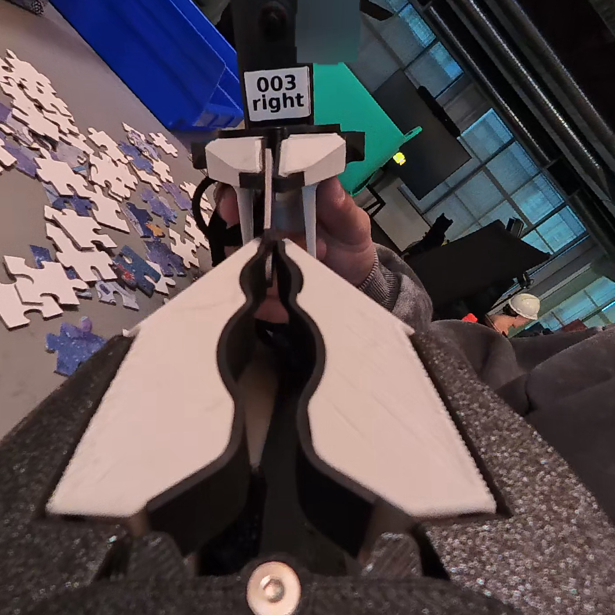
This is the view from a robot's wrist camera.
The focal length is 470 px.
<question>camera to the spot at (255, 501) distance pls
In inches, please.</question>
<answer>Around 9.5in.</answer>
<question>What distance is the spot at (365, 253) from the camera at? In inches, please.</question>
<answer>Around 12.2in.</answer>
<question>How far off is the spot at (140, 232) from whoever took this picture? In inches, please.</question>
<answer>Around 12.9in.</answer>
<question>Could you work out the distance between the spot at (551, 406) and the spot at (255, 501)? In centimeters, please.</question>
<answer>Around 22.6cm.</answer>
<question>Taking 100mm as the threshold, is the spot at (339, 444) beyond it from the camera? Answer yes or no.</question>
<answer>No.</answer>
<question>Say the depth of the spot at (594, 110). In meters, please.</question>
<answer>Around 4.667m.</answer>
